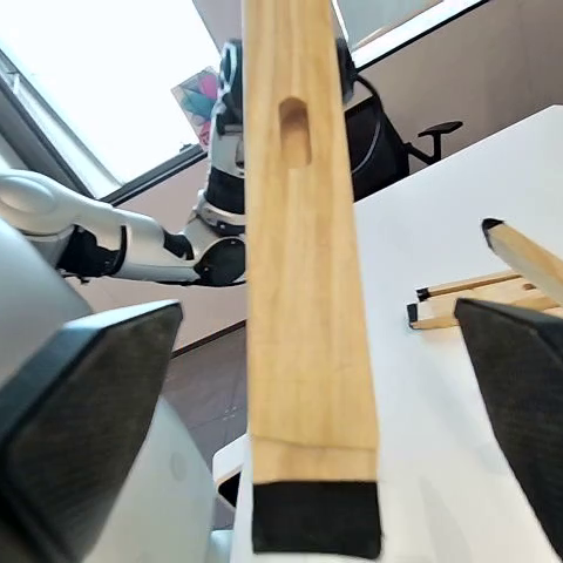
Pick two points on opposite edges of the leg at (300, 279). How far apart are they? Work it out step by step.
Real size ≈ 2.9 cm
Endpoints: (248, 281), (360, 278)
Size in the image = √((360 - 248)² + (281 - 278)²) = 112 px
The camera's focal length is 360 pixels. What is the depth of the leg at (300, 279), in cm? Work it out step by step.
Depth = focal length × real size / size in the image = 360 × 2.9 / 112 = 9.3 cm
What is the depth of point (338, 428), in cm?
8.0
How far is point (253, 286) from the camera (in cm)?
9.3
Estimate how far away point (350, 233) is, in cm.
9.6
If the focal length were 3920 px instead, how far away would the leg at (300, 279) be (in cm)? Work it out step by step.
Depth = focal length × real size / size in the image = 3920 × 2.9 / 112 = 101.5 cm
